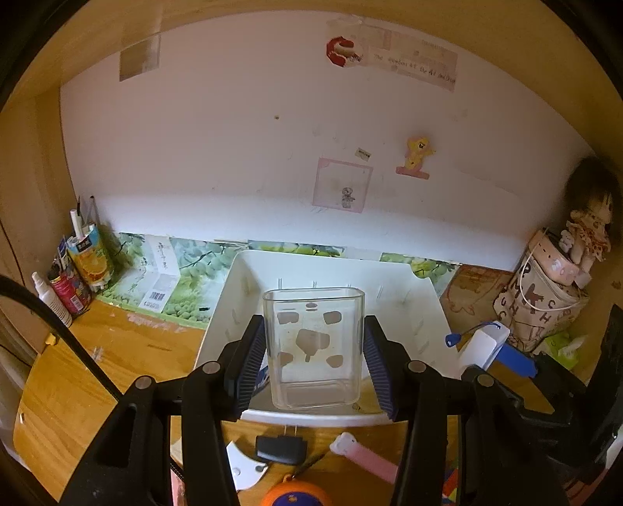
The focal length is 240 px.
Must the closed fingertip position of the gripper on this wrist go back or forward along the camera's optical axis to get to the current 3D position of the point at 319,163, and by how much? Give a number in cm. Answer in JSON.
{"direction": "forward", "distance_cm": 15.9}

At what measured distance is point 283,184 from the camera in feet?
1.016

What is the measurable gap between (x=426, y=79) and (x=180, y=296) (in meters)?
0.509

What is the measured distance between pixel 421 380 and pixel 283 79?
30.5 cm

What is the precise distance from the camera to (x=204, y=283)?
1.366ft

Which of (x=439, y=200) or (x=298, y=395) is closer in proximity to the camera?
(x=298, y=395)

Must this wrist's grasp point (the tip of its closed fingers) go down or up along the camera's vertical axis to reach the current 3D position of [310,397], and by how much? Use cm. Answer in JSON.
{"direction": "down", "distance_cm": 2.9}

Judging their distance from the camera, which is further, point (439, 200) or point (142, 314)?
point (142, 314)

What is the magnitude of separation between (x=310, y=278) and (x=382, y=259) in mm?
122

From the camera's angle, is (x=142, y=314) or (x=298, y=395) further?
(x=142, y=314)

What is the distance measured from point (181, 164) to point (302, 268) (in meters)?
0.249

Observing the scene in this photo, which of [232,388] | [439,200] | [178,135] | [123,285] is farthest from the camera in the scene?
[123,285]

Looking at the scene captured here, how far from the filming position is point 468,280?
399mm

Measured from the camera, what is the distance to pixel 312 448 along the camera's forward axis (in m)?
0.225

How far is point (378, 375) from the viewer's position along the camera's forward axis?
0.265 feet

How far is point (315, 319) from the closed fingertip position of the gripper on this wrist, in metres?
0.030

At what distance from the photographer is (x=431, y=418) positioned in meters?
0.049

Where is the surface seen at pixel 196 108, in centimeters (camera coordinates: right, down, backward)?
(-15.1, -19.8, -24.1)

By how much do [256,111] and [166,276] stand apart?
0.354m

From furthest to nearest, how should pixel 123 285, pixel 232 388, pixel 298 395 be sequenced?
pixel 123 285 > pixel 298 395 > pixel 232 388

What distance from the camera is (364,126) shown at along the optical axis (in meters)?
0.255

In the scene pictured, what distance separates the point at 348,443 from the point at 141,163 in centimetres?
48.1

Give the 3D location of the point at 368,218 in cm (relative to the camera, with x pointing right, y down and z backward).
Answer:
(8.1, -6.0, -33.5)

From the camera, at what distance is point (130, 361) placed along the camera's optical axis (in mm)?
271

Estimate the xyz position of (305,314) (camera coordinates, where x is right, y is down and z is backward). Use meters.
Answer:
(-0.003, 0.023, -0.101)

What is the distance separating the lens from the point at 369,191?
310 millimetres

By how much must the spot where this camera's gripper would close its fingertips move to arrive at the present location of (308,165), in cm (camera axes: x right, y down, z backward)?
(-0.4, -15.7, -16.2)
